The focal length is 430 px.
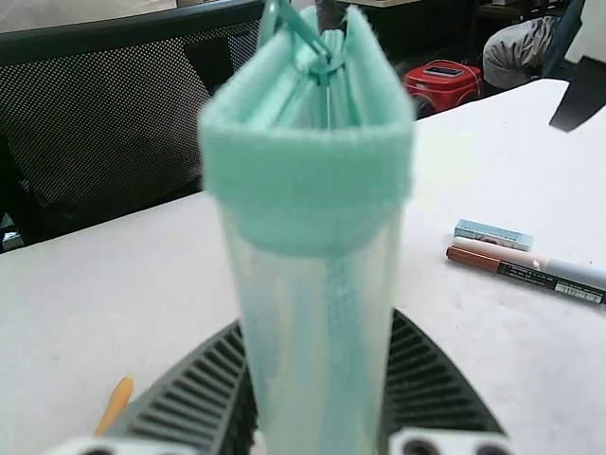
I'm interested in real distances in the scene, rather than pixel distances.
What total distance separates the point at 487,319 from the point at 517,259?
0.063 m

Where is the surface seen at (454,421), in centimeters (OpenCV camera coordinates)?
(4.1, 5.0, 10.9)

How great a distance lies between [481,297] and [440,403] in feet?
0.834

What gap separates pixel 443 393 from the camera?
0.117m

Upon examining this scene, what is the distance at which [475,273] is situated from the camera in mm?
365

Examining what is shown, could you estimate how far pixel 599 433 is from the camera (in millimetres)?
259

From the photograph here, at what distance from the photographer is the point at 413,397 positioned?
119mm

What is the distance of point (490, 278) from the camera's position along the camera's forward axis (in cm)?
35.9

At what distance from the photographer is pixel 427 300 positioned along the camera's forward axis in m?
0.347

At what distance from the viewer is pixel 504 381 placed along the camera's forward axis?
0.943 feet

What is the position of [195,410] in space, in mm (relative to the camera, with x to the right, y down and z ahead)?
(-26, 50, 116)

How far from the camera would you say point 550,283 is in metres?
0.343

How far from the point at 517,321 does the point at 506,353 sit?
0.032 metres

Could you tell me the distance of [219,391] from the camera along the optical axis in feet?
0.403

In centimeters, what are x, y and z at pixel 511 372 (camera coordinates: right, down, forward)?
(14.8, 10.1, 29.3)
